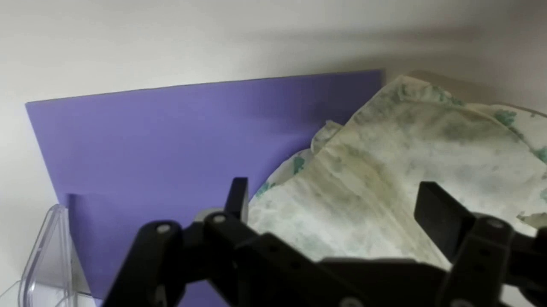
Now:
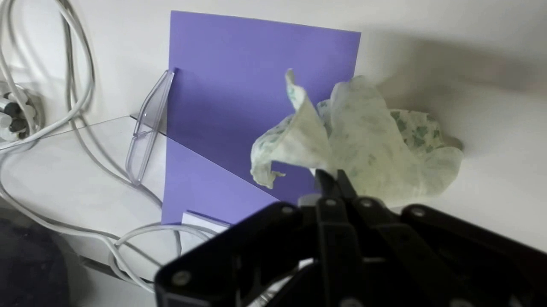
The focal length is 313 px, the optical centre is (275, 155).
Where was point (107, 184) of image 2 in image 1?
out of view
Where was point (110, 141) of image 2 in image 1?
out of view
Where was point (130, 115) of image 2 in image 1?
[21, 278]
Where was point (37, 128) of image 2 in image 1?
out of view
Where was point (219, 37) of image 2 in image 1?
[126, 130]
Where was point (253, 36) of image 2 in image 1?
[184, 116]
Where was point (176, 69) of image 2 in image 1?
[70, 196]
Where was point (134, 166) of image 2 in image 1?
out of view
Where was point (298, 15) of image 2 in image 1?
[256, 63]
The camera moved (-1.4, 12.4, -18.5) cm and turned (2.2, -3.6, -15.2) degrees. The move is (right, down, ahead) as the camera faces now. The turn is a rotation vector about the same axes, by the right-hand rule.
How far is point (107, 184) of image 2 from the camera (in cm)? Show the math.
Match in image 1: out of view, so can't triangulate
Estimated depth ~ 53.0 cm
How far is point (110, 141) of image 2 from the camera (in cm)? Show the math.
Match in image 1: out of view, so can't triangulate
Estimated depth ~ 50.7 cm
